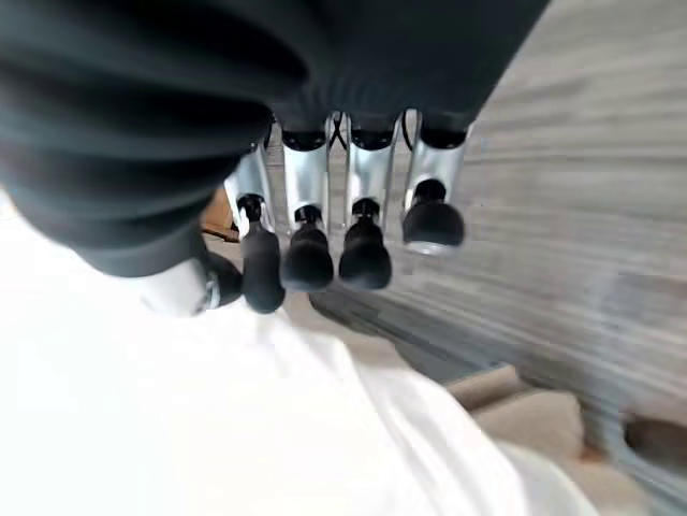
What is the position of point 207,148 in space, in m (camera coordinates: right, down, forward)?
(-0.021, -0.022, 0.060)

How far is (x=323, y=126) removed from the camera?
113 millimetres

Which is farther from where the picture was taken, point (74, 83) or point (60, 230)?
point (60, 230)

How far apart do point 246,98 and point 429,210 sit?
0.237ft

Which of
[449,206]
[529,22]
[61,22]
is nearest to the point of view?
[61,22]

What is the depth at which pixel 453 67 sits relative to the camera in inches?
2.76

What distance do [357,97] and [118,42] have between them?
0.161ft

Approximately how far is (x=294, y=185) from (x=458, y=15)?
80mm

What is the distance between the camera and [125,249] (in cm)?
7.2

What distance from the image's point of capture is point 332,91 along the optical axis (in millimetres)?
74

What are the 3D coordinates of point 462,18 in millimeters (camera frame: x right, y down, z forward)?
(23, -44, 59)

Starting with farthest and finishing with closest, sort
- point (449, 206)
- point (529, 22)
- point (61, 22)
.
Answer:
1. point (449, 206)
2. point (529, 22)
3. point (61, 22)

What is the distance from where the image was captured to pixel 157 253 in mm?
78

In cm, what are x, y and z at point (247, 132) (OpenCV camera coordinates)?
(-1.5, -2.6, 6.2)

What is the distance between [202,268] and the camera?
0.095 metres

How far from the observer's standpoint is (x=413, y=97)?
78 mm

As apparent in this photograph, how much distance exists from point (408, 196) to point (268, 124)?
2.89 inches

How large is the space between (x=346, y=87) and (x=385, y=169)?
6.2 centimetres

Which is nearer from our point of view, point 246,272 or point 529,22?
point 529,22

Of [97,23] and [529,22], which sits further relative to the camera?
[529,22]

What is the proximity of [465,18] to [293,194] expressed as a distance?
0.082m

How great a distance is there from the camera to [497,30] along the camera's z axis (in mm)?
61

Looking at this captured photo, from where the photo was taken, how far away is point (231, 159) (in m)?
0.068
